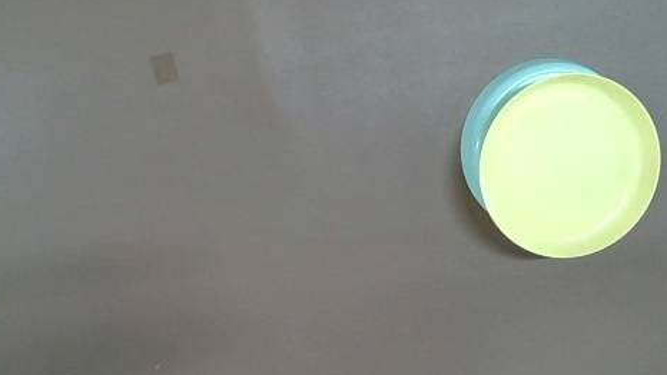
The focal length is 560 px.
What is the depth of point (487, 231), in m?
0.593
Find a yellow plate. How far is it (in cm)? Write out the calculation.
Pixel: (570, 159)
Edges: (569, 75), (569, 256)
Apparent span = 256 − 75 = 181 px
True span ≈ 18.4 cm
Depth = focal length × true span ÷ apparent span = 560 × 18.4 ÷ 181 = 56.9 cm
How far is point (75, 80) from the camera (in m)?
0.565
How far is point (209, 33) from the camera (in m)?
0.561
